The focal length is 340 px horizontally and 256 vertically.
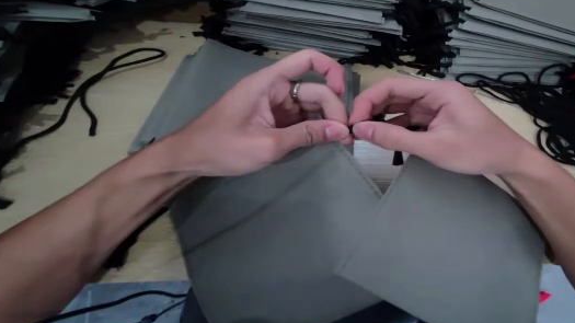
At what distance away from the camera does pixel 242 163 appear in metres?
0.229

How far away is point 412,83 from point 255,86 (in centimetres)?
10.6

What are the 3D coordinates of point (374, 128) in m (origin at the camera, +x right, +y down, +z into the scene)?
(0.059, -0.029, 0.228)

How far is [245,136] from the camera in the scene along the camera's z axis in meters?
0.226

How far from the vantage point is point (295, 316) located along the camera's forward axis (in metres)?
0.283

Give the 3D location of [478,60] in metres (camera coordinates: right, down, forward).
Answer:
(0.235, -0.162, 0.367)

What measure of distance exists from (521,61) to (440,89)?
26.8 centimetres

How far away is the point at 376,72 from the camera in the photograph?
16.37 inches

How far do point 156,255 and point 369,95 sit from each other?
24.1 cm

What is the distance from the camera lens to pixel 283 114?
258 millimetres

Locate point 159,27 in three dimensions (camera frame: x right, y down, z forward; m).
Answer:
(-0.171, -0.239, 0.471)

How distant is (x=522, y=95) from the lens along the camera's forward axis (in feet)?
1.247

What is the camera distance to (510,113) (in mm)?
374

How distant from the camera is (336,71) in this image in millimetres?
231

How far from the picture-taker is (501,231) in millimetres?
256
